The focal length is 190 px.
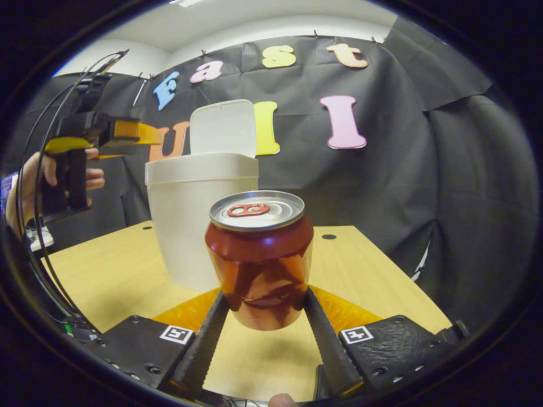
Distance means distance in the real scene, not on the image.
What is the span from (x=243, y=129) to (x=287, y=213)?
40.3 cm

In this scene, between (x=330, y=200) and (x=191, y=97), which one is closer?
(x=330, y=200)

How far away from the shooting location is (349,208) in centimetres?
72.6

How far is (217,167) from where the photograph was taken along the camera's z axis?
0.263 metres

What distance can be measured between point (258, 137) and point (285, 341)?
0.813m

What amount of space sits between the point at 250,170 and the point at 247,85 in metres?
0.744

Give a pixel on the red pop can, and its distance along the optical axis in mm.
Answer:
(260, 260), 78 mm

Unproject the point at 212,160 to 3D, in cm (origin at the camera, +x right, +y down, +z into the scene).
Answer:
(-8.9, -7.6, 26.0)

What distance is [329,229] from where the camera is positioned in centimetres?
71.1

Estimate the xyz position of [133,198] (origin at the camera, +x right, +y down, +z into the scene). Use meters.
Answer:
(-0.935, -0.050, 0.962)

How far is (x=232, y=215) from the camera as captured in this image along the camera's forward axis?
0.089 m

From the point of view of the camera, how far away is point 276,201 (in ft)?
0.343

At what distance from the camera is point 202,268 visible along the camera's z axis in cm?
30.0

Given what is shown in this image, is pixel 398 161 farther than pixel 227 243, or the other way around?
pixel 398 161

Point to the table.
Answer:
(119, 276)

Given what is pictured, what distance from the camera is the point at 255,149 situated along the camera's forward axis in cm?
42.3

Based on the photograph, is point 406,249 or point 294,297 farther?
point 406,249

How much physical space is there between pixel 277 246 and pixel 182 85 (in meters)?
1.319

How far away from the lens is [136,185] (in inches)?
37.15

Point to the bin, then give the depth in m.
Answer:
(199, 225), 0.282 m
